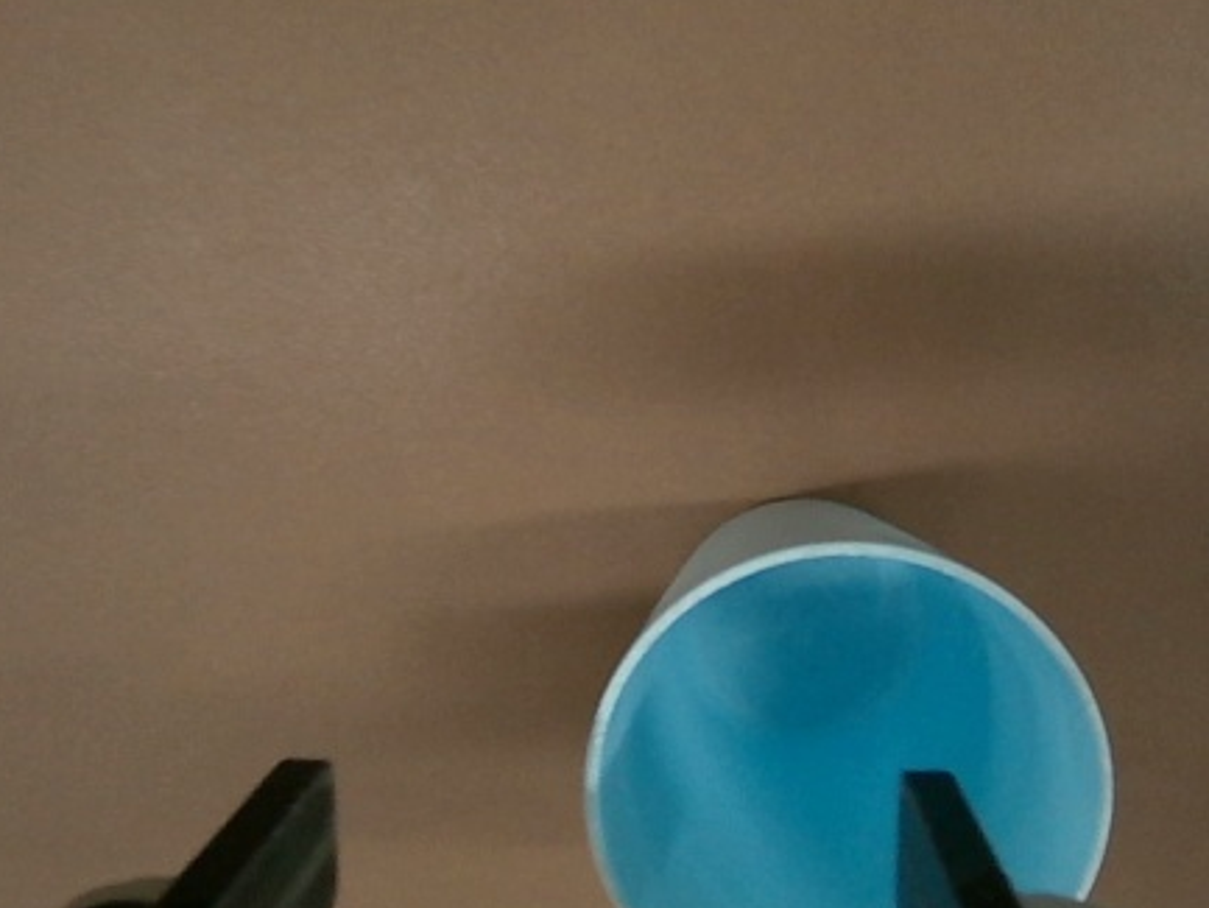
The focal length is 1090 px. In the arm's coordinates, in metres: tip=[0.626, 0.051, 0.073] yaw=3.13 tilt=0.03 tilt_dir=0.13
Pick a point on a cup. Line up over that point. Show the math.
Cup: pixel (816, 741)
Going straight down, the gripper lands at: (618, 821)
Gap right in the picture ≈ 0.037 m
Gap up in the picture ≈ -0.016 m (measured parallel to the ground, though from here the point appears above the landing spot)
Picture right, in the arm's axes = (cos(yaw), sin(yaw)) = (cos(3.13), sin(3.13)) = (-1.000, 0.012)
Picture up, in the arm's axes = (-sin(yaw), cos(yaw)) = (-0.012, -1.000)
Move = gap right * picture right + gap up * picture up = 0.037 * (-1.000, 0.012) + (-0.016) * (-0.012, -1.000) = (-0.037, 0.016) m
Goal = tip + move = (0.626, 0.051) + (-0.037, 0.016) = (0.589, 0.067) m
Length of the move = sqrt((-0.037)^2 + 0.016^2) = 0.040 m
Lined up already (within 0.02 m)? 0.040 >= 0.02, so no
